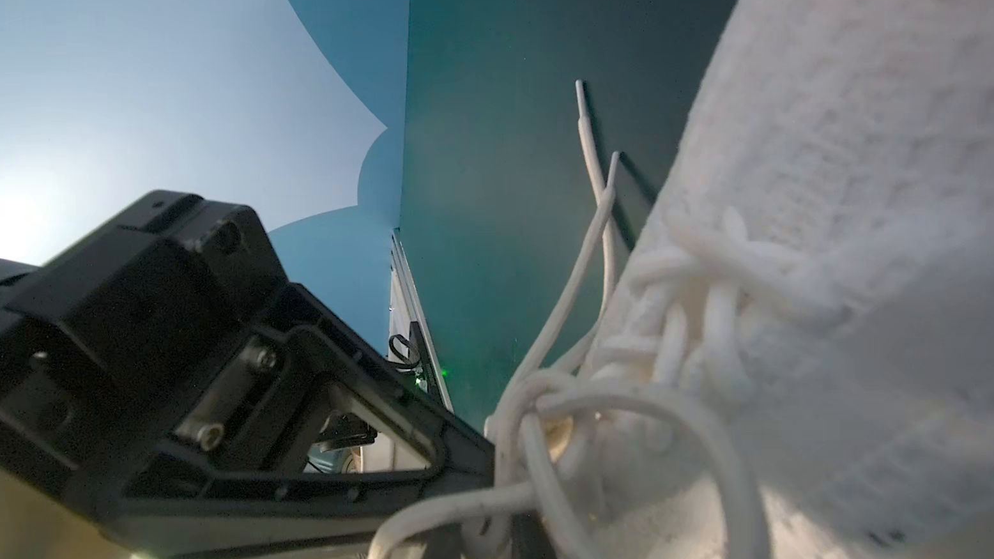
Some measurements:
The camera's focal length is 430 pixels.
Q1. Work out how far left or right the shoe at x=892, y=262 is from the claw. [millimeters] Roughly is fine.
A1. 61 to the right

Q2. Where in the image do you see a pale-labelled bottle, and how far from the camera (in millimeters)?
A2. not visible

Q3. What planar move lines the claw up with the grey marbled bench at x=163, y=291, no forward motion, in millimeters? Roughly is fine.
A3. not found

